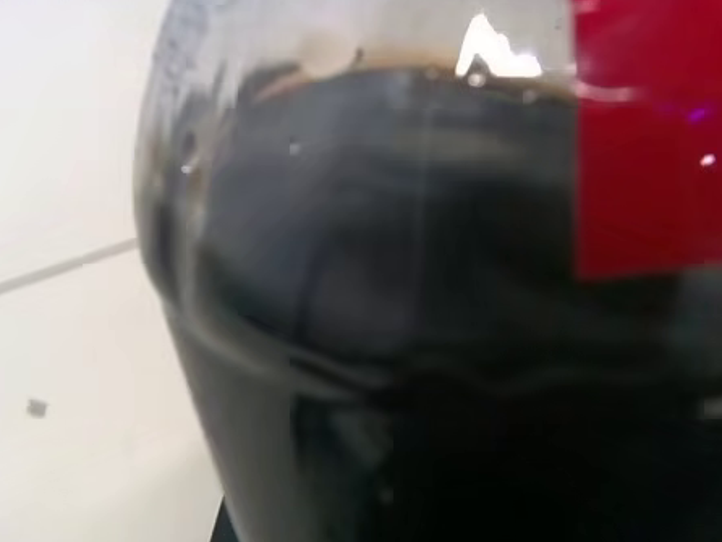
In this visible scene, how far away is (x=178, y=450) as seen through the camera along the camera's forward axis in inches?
6.49

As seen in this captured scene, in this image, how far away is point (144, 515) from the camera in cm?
15.0

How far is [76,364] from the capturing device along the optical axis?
187 millimetres

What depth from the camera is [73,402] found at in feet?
0.578

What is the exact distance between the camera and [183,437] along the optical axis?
16.8 cm

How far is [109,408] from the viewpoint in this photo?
175mm

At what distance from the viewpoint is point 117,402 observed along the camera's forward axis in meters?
0.177

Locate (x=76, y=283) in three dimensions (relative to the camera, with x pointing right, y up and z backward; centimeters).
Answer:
(-9.3, -0.4, -21.4)

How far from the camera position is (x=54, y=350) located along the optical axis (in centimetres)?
19.1

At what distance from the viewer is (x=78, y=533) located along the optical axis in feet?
0.481
